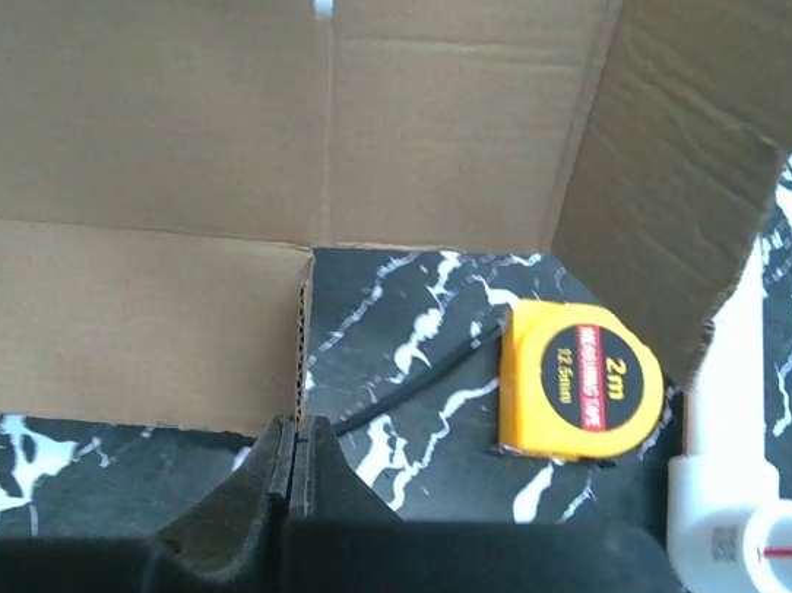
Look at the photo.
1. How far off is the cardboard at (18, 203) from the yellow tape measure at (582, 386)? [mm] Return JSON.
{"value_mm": 195}
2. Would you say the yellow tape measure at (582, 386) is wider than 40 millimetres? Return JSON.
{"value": true}
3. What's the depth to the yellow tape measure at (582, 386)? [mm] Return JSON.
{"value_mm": 225}
